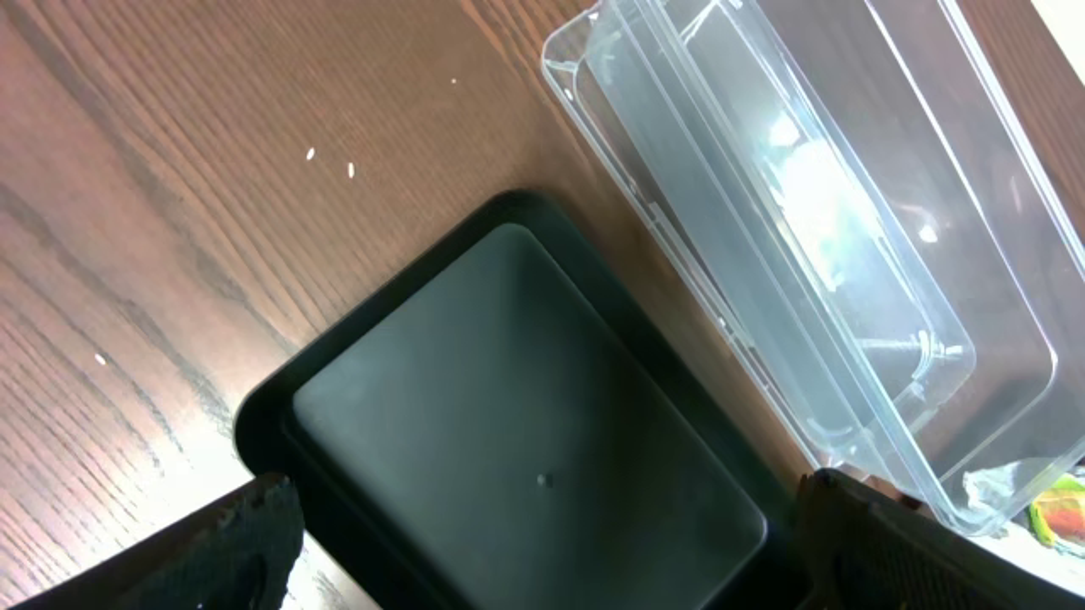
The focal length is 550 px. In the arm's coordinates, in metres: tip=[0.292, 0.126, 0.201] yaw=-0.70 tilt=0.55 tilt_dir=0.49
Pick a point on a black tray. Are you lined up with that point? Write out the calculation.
Black tray: pixel (517, 460)
Spot straight below the gripper: (457, 388)
Gap right in the image: about 0.034 m
Gap up in the image: about -0.039 m
Image right, in the arm's axes = (cos(yaw), sin(yaw)) = (cos(-0.70), sin(-0.70)) = (0.765, -0.644)
Image up, in the arm's axes = (-sin(yaw), cos(yaw)) = (0.644, 0.765)
Move = gap right * image right + gap up * image up = 0.034 * (0.765, -0.644) + (-0.039) * (0.644, 0.765) = (0.001, -0.052) m
Target = tip + move = (0.292, 0.126) + (0.001, -0.052) = (0.293, 0.074) m
Distance to move = sqrt(0.001^2 + (-0.052)^2) = 0.052 m
Lined up (within 0.02 m)? 0.052 >= 0.02, so no
